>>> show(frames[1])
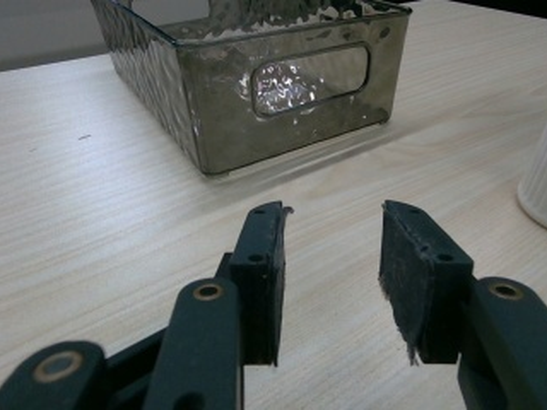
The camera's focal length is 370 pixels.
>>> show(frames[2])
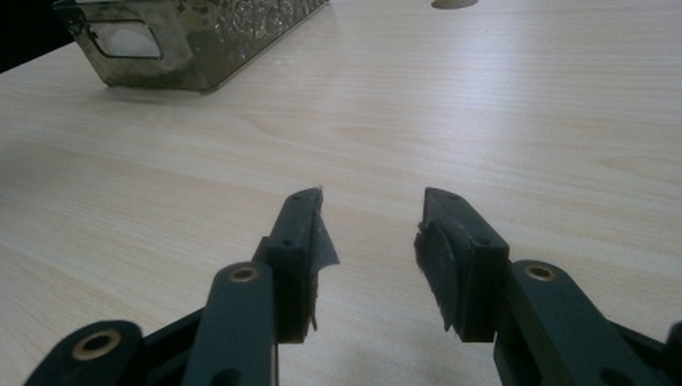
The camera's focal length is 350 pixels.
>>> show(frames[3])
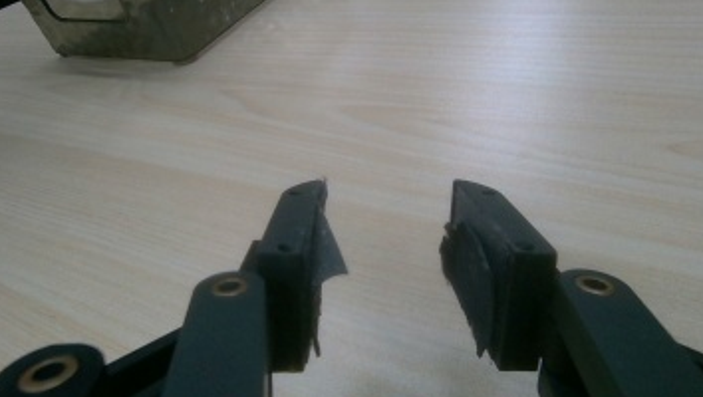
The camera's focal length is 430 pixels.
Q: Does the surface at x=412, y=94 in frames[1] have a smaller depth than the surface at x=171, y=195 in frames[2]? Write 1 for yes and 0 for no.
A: 0
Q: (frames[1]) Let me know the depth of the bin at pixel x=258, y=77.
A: 0.225 m
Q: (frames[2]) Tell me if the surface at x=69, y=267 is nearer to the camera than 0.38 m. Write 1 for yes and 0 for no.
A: 1
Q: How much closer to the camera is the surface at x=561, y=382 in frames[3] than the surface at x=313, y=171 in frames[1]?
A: 0.177 m
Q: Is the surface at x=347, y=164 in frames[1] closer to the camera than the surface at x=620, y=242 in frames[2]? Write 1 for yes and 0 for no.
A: 0
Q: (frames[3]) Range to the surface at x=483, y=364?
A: 0.125 m
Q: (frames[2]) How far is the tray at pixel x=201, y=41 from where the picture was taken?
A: 0.278 m
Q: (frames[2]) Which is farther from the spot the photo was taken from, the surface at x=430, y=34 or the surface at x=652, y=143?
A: The surface at x=430, y=34
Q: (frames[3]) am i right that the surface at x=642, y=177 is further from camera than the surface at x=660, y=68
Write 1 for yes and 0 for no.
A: 0
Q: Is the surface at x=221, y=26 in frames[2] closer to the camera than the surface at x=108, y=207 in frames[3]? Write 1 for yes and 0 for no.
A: 0
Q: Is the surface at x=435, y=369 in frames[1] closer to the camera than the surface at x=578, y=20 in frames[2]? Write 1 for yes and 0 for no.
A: 1
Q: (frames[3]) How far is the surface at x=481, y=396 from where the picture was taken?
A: 0.119 m
